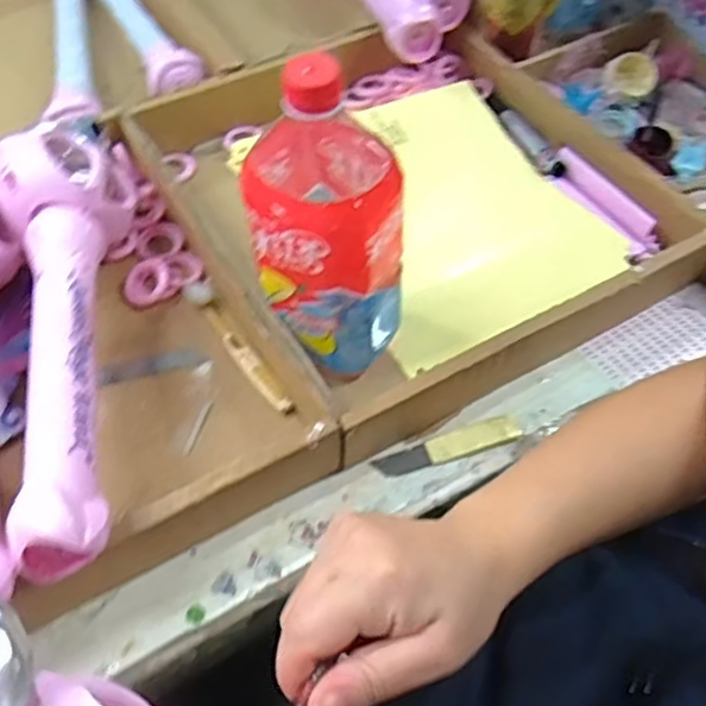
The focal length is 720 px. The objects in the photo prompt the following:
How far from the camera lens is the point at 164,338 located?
0.54 m

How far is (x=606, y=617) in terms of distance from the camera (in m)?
0.51

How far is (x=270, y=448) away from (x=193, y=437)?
53 mm

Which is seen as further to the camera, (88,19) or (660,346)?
(88,19)

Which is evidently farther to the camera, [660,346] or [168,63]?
[168,63]

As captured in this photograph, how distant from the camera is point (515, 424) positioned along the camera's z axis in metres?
0.51

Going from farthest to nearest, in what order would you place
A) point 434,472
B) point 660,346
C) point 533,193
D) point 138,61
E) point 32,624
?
1. point 138,61
2. point 533,193
3. point 660,346
4. point 434,472
5. point 32,624

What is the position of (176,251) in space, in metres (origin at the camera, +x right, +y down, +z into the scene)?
(-0.145, -0.083, 0.595)

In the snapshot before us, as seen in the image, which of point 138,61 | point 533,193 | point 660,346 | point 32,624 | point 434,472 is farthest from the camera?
point 138,61

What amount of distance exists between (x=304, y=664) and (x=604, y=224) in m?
0.48

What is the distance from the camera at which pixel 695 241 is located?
0.54m

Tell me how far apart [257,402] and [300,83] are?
0.741 feet

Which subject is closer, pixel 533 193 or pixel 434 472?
pixel 434 472

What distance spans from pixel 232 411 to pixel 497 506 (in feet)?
0.77

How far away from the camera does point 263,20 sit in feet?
2.55

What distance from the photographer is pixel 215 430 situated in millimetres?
508

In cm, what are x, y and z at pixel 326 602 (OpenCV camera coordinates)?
(-1.0, 9.7, 27.4)

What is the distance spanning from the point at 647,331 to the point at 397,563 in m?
0.37

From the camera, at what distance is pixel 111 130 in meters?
0.62

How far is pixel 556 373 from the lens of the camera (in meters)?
0.53

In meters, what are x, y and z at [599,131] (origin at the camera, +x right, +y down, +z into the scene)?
(0.228, -0.204, 0.675)

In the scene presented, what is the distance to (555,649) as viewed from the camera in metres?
0.49

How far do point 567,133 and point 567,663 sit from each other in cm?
45.7
